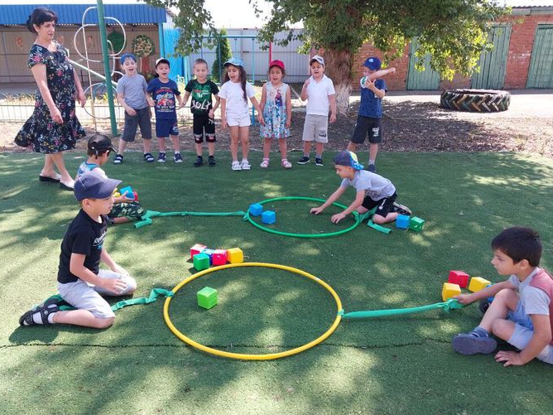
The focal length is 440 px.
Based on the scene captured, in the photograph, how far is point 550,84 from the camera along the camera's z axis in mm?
22934

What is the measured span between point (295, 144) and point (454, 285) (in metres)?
6.71

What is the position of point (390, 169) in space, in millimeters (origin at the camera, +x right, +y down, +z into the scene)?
(2054, -687, 7905)

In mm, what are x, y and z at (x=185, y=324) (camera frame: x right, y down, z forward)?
(-721, 920, 3422)

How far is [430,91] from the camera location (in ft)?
73.1

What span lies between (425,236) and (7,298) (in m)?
4.31

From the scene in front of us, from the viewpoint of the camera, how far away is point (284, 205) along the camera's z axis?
6072 millimetres

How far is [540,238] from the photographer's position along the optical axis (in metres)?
4.99

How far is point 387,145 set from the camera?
1012cm

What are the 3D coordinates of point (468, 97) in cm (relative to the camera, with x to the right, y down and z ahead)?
(658, -378, 1510)

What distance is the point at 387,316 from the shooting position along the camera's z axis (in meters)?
3.57

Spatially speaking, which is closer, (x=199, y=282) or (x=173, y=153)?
(x=199, y=282)

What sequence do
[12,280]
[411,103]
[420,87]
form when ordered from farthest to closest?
[420,87]
[411,103]
[12,280]

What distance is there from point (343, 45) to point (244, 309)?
943cm

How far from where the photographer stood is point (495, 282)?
4120 mm

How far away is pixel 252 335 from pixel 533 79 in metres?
25.0

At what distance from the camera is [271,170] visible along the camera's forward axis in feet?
25.8

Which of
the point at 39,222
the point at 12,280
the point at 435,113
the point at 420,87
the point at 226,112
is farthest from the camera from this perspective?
the point at 420,87

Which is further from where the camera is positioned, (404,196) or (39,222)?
(404,196)

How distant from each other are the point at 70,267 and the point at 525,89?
25300mm

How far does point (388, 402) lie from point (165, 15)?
21464 mm

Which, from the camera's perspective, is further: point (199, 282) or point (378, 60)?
point (378, 60)

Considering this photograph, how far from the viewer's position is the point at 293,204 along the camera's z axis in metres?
6.14
